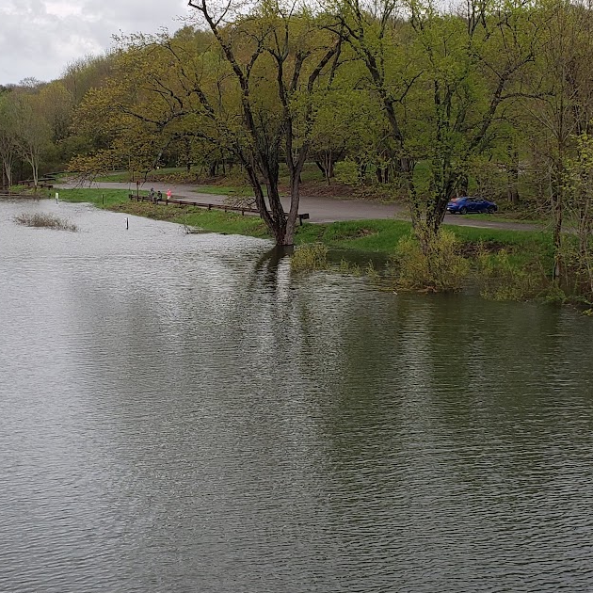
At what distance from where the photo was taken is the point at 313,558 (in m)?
13.0

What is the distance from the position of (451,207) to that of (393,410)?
3537cm

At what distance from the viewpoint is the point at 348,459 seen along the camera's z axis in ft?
55.0

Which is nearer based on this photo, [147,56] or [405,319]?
[405,319]

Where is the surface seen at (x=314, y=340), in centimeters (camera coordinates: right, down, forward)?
(53, 127, 2610)

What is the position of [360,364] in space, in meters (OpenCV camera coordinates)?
(1.68, 1.78, 23.44)

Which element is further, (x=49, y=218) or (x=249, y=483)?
(x=49, y=218)

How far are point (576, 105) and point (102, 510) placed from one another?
24.4 m

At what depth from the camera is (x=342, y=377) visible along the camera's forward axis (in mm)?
22187

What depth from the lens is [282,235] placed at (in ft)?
155

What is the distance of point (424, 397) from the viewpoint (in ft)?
67.5

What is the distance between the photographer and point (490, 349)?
24.9m

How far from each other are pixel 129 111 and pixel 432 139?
1502 cm

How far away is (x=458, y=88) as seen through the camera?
36.8m

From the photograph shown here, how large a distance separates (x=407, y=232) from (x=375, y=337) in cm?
1887

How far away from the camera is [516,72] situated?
36.3 metres

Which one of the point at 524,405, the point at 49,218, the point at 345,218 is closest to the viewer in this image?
the point at 524,405

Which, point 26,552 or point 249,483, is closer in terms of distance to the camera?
point 26,552

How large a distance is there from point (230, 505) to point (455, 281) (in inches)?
795

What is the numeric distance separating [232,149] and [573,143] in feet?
59.3

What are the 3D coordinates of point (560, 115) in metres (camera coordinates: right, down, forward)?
(9.50, -6.52, 32.11)

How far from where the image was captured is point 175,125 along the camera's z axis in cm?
4422

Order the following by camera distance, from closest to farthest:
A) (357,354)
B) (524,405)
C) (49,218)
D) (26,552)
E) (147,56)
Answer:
(26,552) → (524,405) → (357,354) → (147,56) → (49,218)
